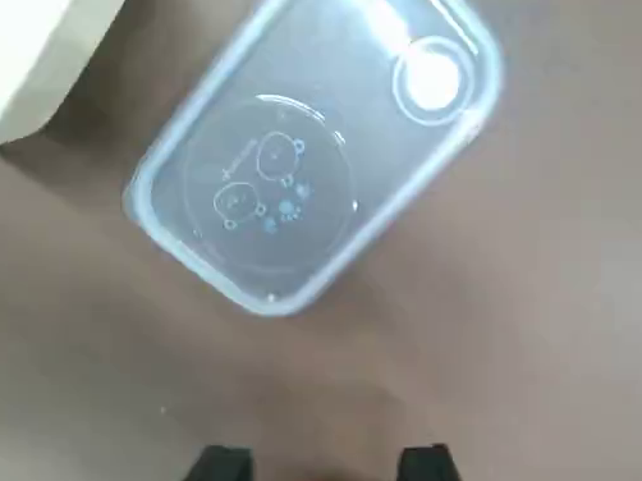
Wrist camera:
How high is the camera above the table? roughly 0.267 m
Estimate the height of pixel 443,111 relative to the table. roughly 0.000 m
